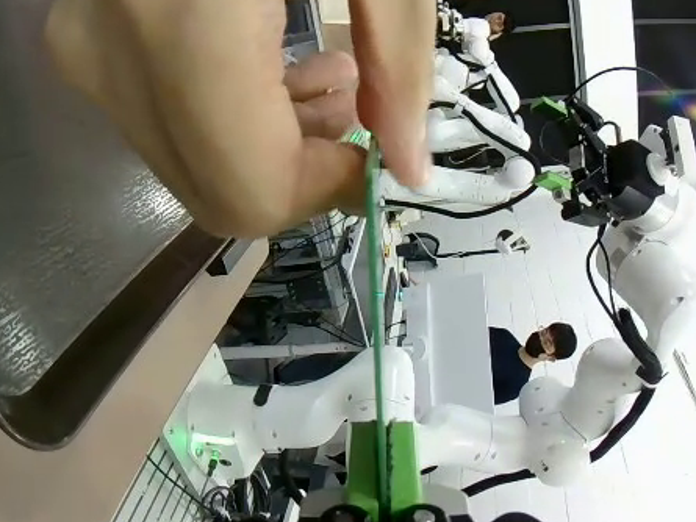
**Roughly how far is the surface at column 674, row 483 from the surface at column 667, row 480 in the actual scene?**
~4.5 centimeters

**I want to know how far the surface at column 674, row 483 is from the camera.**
~231.3 centimeters

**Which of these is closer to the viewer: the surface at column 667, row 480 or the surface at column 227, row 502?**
the surface at column 227, row 502

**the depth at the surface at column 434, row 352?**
~217.4 centimeters

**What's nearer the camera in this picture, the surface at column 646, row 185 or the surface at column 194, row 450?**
the surface at column 646, row 185

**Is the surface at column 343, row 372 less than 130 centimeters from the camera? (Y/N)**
Y

